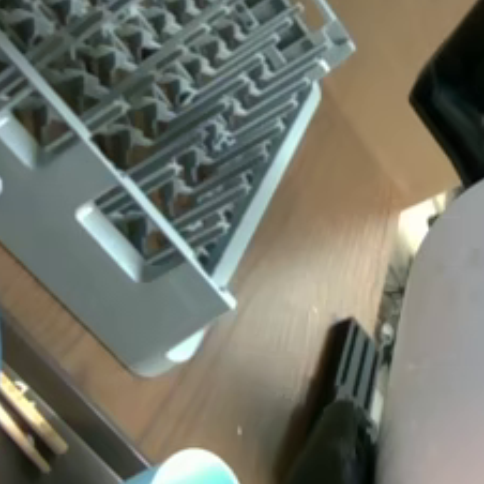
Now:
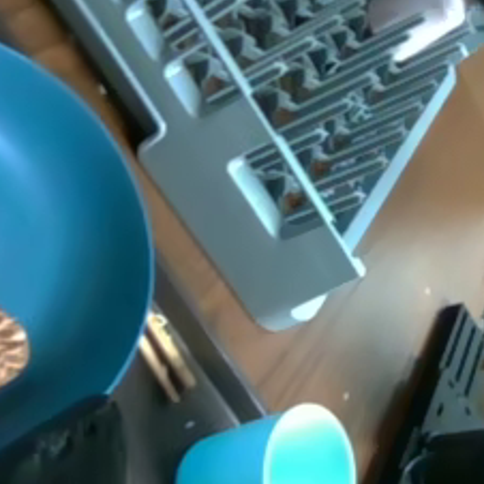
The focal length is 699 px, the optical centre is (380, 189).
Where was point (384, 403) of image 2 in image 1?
[280, 432]
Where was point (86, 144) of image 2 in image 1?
out of view
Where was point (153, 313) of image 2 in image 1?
[9, 382]
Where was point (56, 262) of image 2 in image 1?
out of view
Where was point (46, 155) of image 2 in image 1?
out of view
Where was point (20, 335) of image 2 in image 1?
out of view
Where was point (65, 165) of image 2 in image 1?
out of view
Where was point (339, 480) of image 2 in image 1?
out of view
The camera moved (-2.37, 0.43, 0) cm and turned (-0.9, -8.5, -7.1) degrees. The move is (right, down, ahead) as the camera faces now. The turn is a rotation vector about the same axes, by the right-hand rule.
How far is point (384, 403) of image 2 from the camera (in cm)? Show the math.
Match in image 1: (280, 432)
Lens distortion: small
Corrected for the turn = (280, 432) rotated by (0.9, 8.5, 7.1) degrees = (356, 409)
Shift in x = 356 − 384 = -28 px
Pixels from centre = 356 − 380 = -24 px
Depth = (focal length × move right − pixels from centre × move ahead) ÷ shift = (699 × (-2.37) − (-24) × 0) ÷ (-28) = (-1656.63 − 0) ÷ (-28) = -1656.63 ÷ (-28) = 59.2 cm
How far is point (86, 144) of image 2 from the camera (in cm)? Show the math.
Match in image 1: out of view, so can't triangulate
Estimated depth ≈ 37.7 cm
